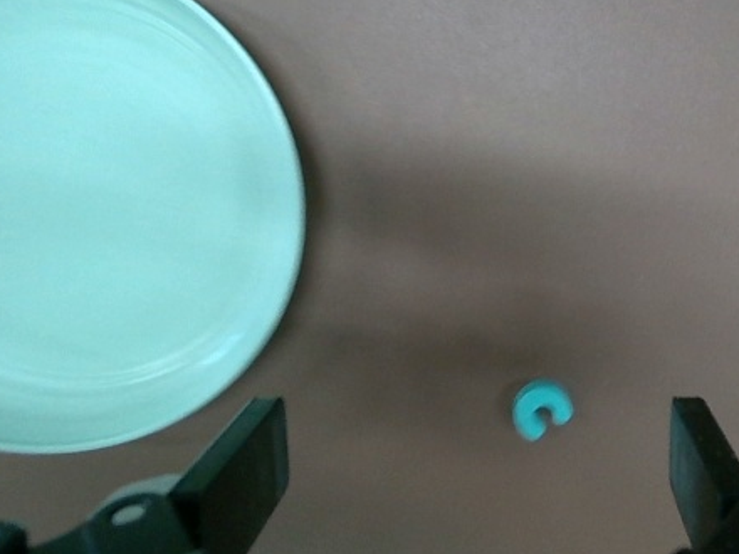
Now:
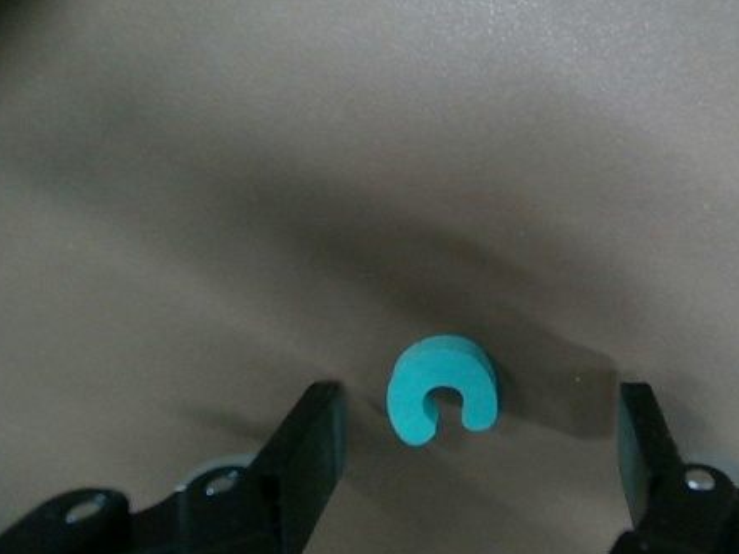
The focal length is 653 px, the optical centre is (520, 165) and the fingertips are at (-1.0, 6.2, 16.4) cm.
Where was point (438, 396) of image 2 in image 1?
[540, 412]
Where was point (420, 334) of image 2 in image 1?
[524, 382]
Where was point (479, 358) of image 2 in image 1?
[558, 386]
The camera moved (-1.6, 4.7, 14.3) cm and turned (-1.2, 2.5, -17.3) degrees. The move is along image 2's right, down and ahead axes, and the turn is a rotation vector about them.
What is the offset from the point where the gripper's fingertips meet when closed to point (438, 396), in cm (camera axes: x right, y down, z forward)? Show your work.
Same point in image 1: (540, 412)
Lens distortion: small
Corrected for the turn = (540, 412) rotated by (1.2, -2.5, 17.3) degrees = (440, 388)
Parallax in y = 388 - 396 = -8 px, too small to triangulate
Estimated depth ≈ 15.5 cm
Right of the camera = (x - centre x) * depth / focal length = (438 - 520) * 15.5 / 653 = -1.9 cm
Down from the camera = (y - centre y) * depth / focal length = (396 - 165) * 15.5 / 653 = 5.5 cm
Offset = (right, down, depth) - fingertips = (-1.9, 5.5, 15.5) - (-1.0, 6.2, 16.4) = (-0.9, -0.7, -0.9) cm
Between the fingers? yes
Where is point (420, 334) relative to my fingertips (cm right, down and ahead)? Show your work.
Same point in image 1: (524, 382)
Lens distortion: small, but the parallax is too slight for a reliable depth
Estimated depth ≈ 15.2 cm
Right of the camera = (x - centre x) * depth / focal length = (420 - 520) * 15.2 / 653 = -2.3 cm
Down from the camera = (y - centre y) * depth / focal length = (334 - 165) * 15.2 / 653 = 3.9 cm
Offset = (right, down, depth) - fingertips = (-2.3, 3.9, 15.2) - (-1.0, 6.2, 16.4) = (-1.3, -2.3, -1.2) cm
Between the fingers? no
